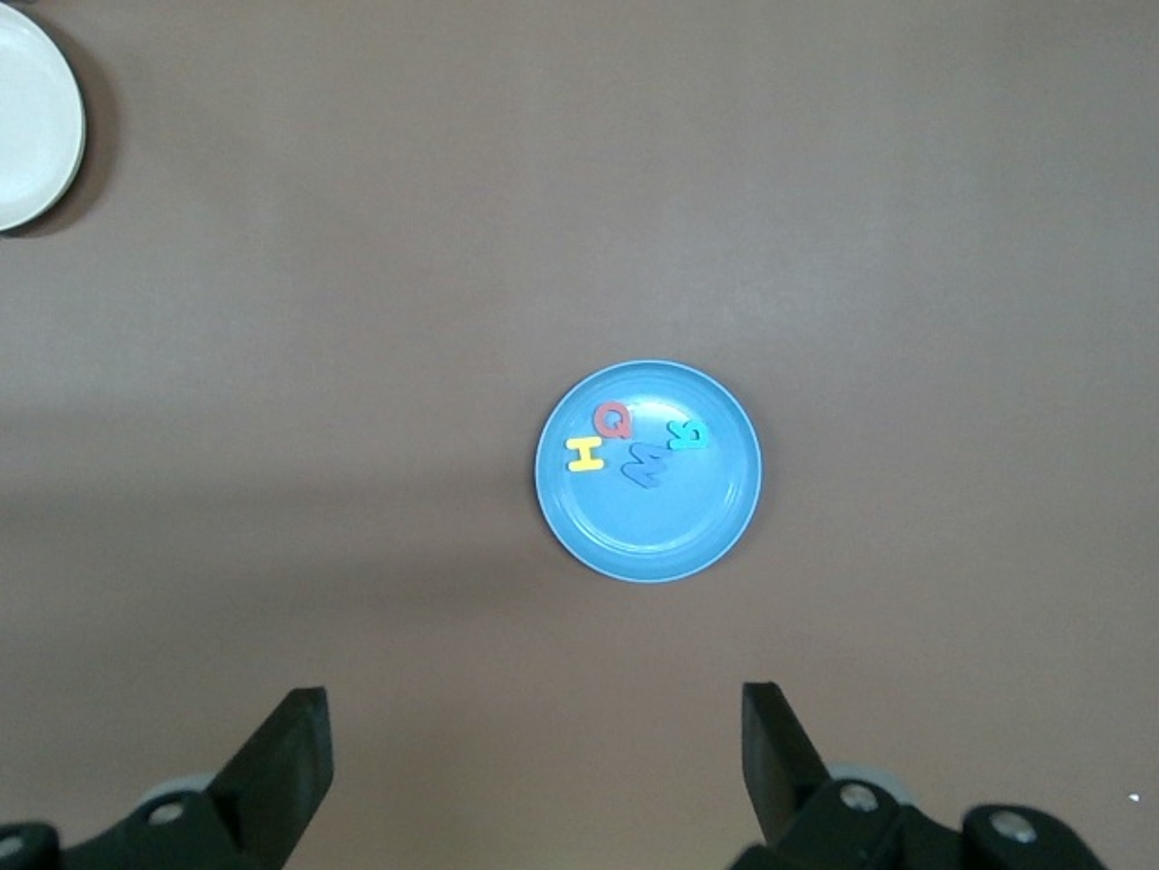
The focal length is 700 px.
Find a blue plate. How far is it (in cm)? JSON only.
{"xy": [649, 452], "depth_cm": 62.6}
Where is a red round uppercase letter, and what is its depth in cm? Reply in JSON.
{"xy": [622, 430], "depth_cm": 62.5}
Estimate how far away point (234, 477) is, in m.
0.65
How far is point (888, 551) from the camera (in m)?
0.63
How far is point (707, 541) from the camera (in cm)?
62.4
